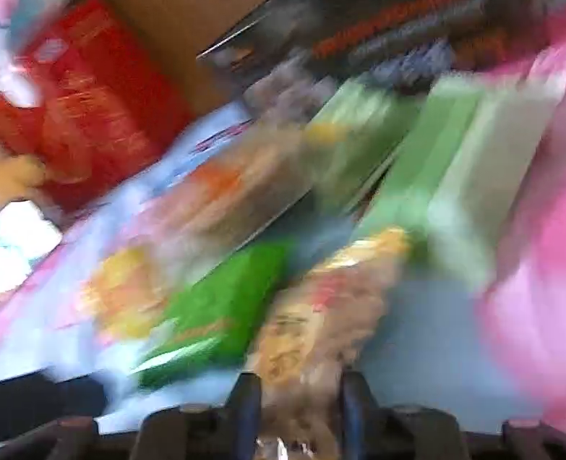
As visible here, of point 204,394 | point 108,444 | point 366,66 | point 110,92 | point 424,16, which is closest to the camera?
point 108,444

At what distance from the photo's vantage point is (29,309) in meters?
0.44

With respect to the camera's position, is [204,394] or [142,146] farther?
[142,146]

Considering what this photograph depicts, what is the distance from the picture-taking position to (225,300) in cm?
20.5

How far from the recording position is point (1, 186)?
1.882ft

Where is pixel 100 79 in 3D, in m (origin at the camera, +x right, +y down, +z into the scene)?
(-0.189, -0.157, 0.526)

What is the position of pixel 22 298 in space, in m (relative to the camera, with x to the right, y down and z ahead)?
(-0.261, 0.066, 0.495)

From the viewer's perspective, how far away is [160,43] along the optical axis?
0.59 meters

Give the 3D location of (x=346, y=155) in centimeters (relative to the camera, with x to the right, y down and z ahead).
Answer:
(2.7, -3.2, 23.1)

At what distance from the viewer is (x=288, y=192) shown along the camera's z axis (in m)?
0.23

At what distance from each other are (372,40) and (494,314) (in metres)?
0.18

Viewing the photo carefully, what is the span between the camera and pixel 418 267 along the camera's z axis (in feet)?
0.59

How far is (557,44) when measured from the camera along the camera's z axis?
238 mm

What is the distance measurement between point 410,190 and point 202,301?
9.4cm

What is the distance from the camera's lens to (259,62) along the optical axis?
1.036 feet

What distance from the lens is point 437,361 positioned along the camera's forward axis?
0.480ft

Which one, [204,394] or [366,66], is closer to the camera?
[204,394]

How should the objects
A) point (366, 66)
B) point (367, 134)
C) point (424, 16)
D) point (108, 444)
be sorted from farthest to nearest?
point (366, 66) > point (424, 16) > point (367, 134) > point (108, 444)

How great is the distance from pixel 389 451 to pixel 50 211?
0.65m

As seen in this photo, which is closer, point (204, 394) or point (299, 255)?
point (204, 394)

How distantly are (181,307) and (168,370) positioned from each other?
29mm

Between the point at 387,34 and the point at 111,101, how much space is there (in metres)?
0.35

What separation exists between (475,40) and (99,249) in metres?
0.33
